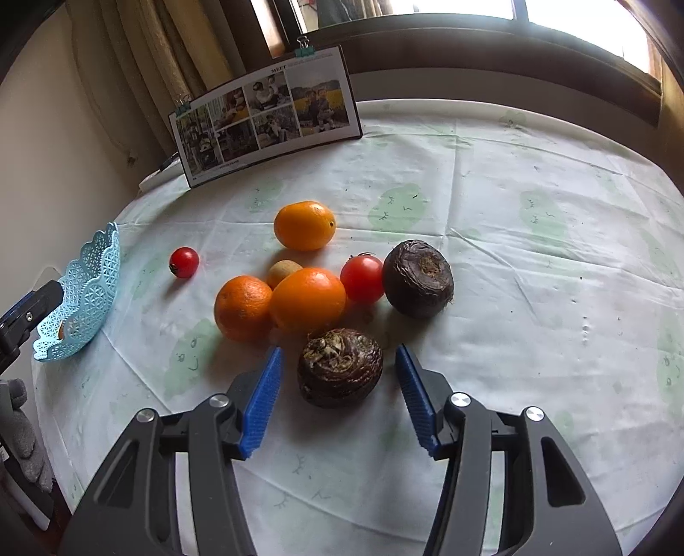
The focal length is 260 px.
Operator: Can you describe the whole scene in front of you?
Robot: A table with a pale, green-patterned cloth holds a loose group of small round produce in orange, red, tan and dark brown. A light blue lacy basket sits at the left edge, and a photo calendar stands at the back near a curtain and a window. My gripper reaches in from the bottom of the view.
Operator: Which is nearer to us in this shot, the worktop seen at [535, 257] or the dark root seen at [340, 368]?
Robot: dark root
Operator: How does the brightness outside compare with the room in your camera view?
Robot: The outside is very bright and washed out, while the room is dimmer.
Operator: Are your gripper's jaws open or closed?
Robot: They are open, with a gap between the two fingers.
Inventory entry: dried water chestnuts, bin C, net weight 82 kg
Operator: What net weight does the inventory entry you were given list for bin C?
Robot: 82 kg
Operator: Give me the depth of the spot at pixel [146, 119]. (Unit: millimetres)
Robot: 609
